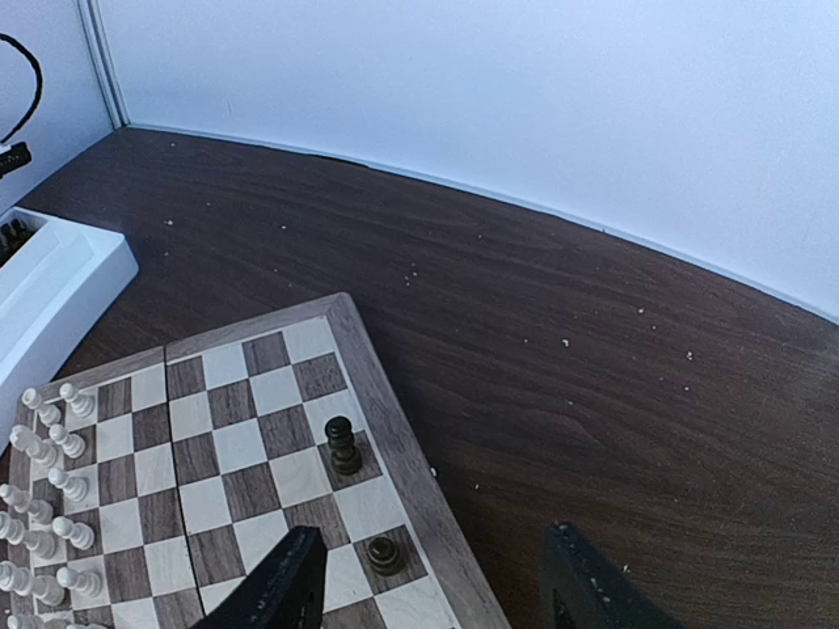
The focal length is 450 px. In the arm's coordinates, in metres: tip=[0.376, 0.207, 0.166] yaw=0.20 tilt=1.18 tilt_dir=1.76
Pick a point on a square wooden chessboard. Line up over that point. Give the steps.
Square wooden chessboard: at (202, 464)
Going straight down, the gripper lands at: (426, 605)
Error right in the image ≈ -0.131 m
Error up in the image ≈ 0.069 m
Image right, in the arm's axes = (cos(yaw), sin(yaw)) = (cos(0.20), sin(0.20)) = (0.980, 0.199)
Image up, in the arm's axes = (-sin(yaw), cos(yaw)) = (-0.199, 0.980)
Move = error right * image right + error up * image up = -0.131 * (0.980, 0.199) + 0.069 * (-0.199, 0.980) = (-0.142, 0.042) m
New position = tip + move = (0.376, 0.207) + (-0.142, 0.042) = (0.234, 0.249) m
Length of the move = sqrt((-0.142)^2 + 0.042^2) = 0.148 m
Lined up to begin with (within 0.02 m)? 0.148 >= 0.02, so no
